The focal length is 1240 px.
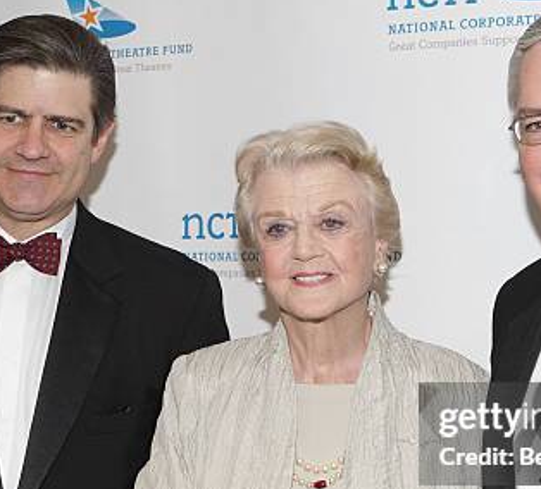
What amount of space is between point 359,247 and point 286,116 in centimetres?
118

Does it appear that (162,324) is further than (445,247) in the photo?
No

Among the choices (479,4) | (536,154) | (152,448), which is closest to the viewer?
(536,154)

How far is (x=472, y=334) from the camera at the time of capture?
3.37 metres

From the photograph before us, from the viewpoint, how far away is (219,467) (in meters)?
2.42

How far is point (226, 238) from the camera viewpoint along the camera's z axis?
3.67 m

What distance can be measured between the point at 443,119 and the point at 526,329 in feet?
3.58

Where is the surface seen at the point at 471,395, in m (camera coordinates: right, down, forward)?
(0.40, 0.30, 2.43)

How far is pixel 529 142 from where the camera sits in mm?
2173

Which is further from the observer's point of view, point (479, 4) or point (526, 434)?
point (479, 4)

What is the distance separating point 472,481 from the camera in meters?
2.36

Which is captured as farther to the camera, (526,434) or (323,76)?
(323,76)

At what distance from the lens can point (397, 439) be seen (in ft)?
7.81

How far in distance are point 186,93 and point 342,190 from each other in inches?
53.9

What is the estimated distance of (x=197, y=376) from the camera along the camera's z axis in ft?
8.35

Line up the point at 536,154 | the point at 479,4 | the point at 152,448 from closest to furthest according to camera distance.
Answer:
1. the point at 536,154
2. the point at 152,448
3. the point at 479,4

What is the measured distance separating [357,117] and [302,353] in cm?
111

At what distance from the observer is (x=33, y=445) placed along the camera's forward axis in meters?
2.59

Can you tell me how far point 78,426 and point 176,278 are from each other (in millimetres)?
420

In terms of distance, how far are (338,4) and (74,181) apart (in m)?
1.06

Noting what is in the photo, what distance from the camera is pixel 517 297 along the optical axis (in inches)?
101

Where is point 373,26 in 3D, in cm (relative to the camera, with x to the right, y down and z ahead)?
(28, -60, 342)

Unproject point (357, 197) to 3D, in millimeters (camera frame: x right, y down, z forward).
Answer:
(172, -93, 2447)
